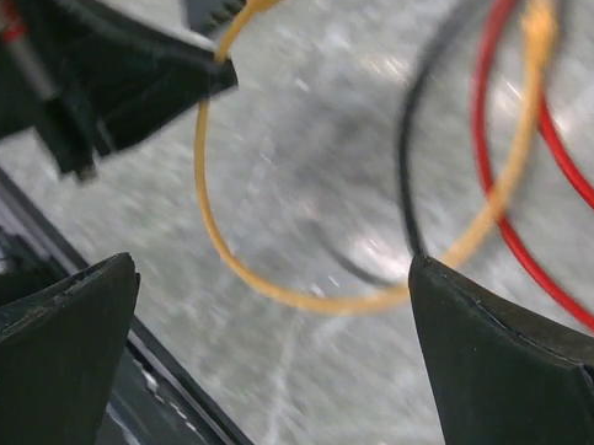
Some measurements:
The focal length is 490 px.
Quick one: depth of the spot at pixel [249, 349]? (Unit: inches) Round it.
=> About 14 inches.
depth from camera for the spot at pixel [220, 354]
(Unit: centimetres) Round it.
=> About 39 centimetres.
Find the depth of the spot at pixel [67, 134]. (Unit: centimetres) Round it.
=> About 22 centimetres.
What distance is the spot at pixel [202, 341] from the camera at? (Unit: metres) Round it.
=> About 0.40 metres.
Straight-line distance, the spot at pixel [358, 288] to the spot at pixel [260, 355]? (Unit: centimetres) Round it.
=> About 10 centimetres.
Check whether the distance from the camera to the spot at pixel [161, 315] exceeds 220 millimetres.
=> Yes.
